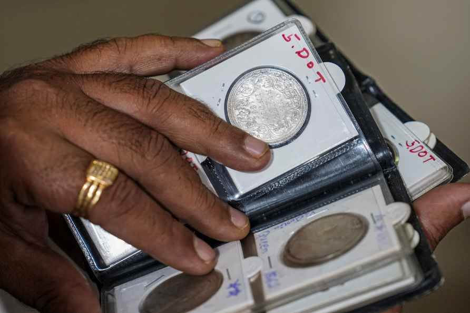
How wide should I open the fingers to get around the plastic coin holder @ column 271, row 106 in cm? Number only. -> 5.8
Planning a pinch grasp on the silver coin @ column 268, row 105: how wide is it in cm? Number only. -> 3.1
Determine the length of the gold ring @ column 94, row 186. [cm] Number only. -> 2.0
Now find how far the gold ring @ column 94, row 186 is from the silver coin @ column 268, row 105. [cm] Number only. -> 7.5
